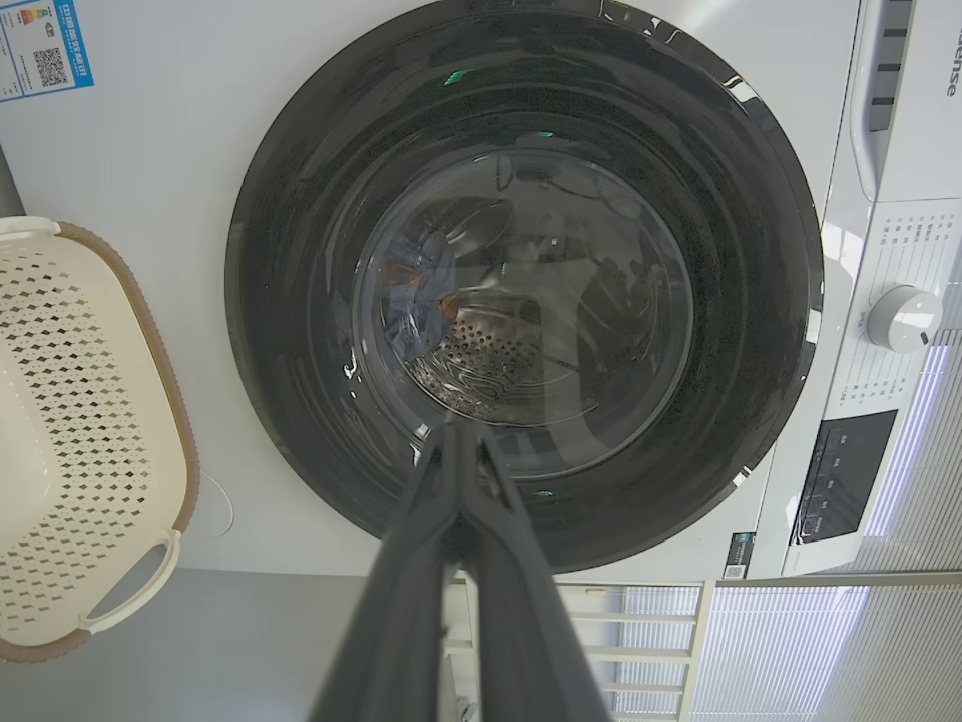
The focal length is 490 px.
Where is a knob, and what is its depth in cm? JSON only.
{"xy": [902, 317], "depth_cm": 34.6}
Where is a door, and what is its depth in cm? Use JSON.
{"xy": [284, 301], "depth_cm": 36.8}
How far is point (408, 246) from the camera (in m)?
0.39
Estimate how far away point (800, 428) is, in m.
0.40
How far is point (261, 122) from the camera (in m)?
0.34
